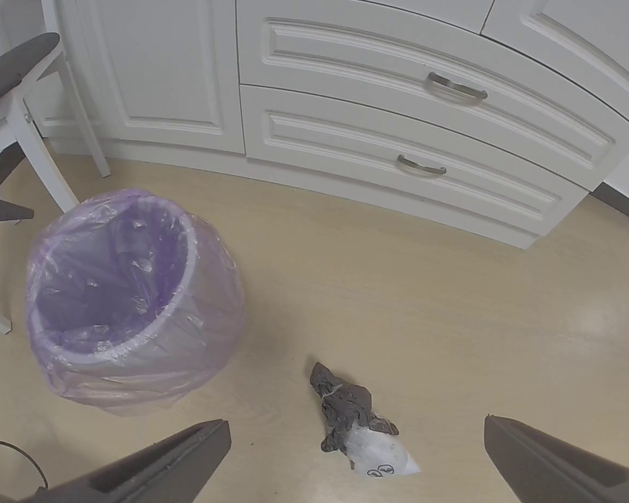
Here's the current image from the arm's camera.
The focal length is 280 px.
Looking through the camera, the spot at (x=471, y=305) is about 56 centimetres away.
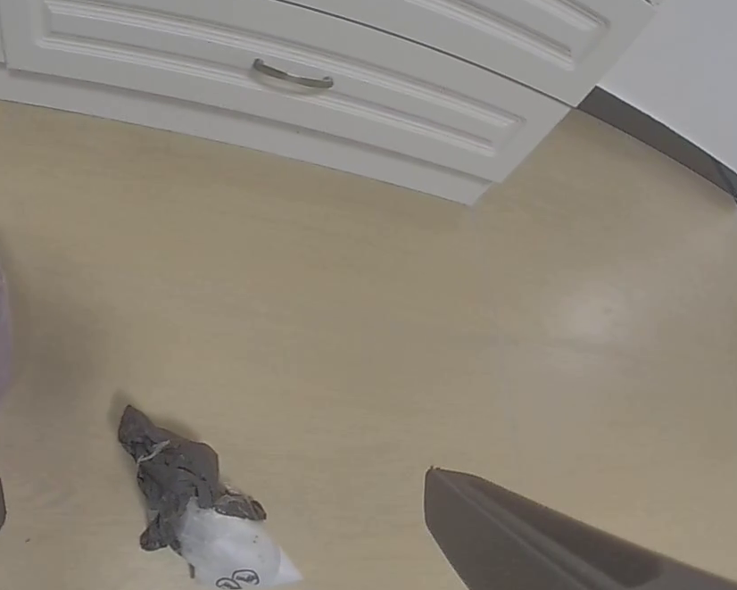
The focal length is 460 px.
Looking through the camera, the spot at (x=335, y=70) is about 57 centimetres away.
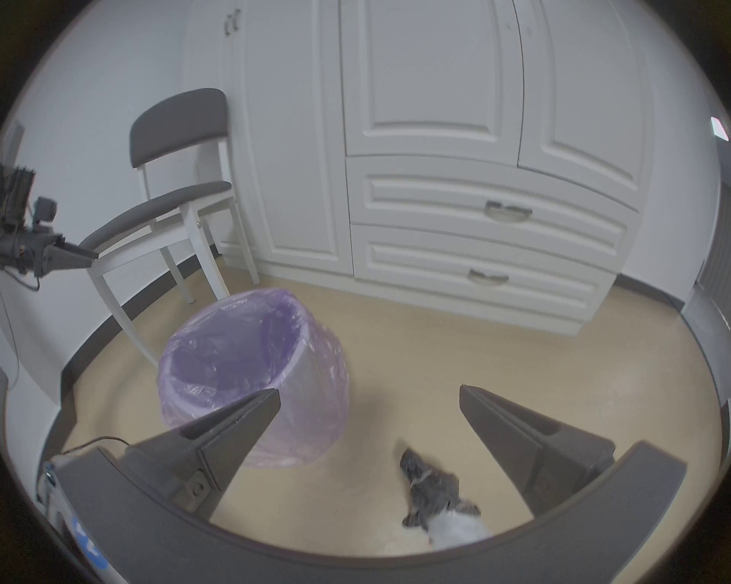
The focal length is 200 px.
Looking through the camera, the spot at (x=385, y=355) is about 50 centimetres away.
